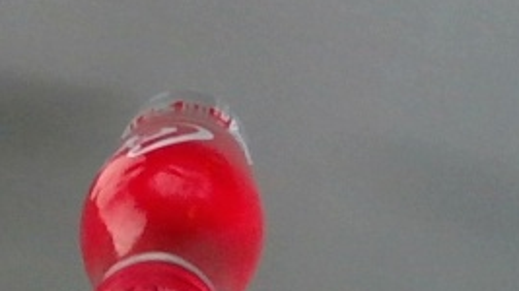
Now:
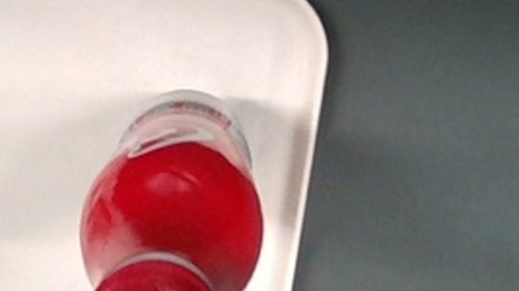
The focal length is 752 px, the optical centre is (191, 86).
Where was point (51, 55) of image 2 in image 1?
out of view
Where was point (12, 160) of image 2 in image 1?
out of view
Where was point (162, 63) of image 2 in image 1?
out of view
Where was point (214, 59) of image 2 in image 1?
out of view
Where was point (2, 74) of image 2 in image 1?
out of view
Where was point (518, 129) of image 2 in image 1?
out of view
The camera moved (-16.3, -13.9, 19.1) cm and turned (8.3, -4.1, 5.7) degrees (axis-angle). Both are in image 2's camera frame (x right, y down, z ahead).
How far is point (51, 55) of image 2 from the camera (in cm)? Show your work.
Match in image 1: out of view, so can't triangulate
Depth ≈ 34.7 cm
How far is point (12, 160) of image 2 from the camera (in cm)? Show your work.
Match in image 1: out of view, so can't triangulate
Depth ≈ 35.1 cm
